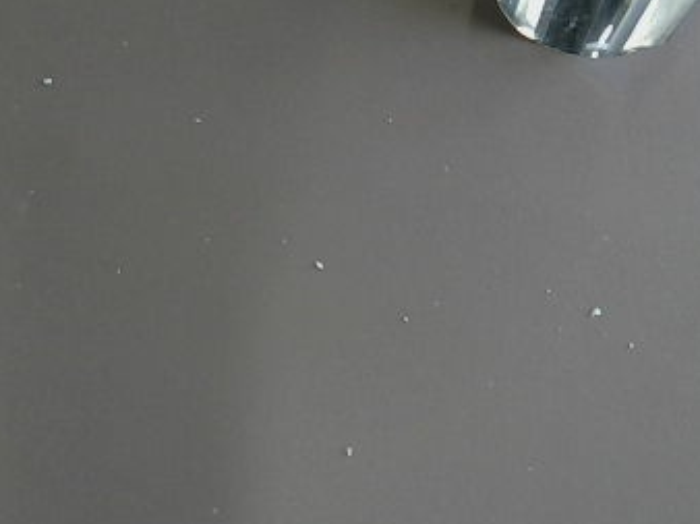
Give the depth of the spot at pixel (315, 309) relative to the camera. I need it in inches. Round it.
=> 14
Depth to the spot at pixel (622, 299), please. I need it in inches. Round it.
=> 14
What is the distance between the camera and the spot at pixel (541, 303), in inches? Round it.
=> 14
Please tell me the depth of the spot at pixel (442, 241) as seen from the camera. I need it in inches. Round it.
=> 14
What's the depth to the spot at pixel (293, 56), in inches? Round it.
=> 14
